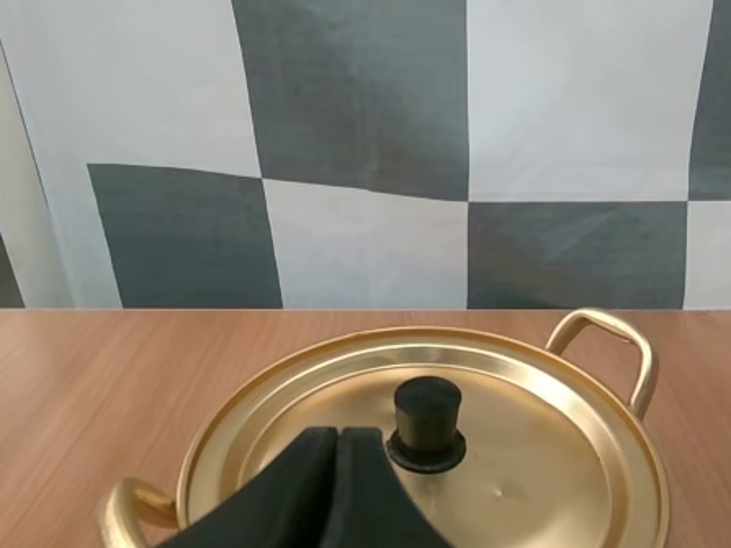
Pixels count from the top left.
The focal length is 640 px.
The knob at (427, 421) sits twenty-two centimetres from the camera.
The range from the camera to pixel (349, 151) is forty-five centimetres.
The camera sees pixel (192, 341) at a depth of forty-four centimetres.
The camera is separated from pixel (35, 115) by fifty-two centimetres.
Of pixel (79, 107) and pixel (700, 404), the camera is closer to pixel (700, 404).
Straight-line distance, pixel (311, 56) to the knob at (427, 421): thirty centimetres.
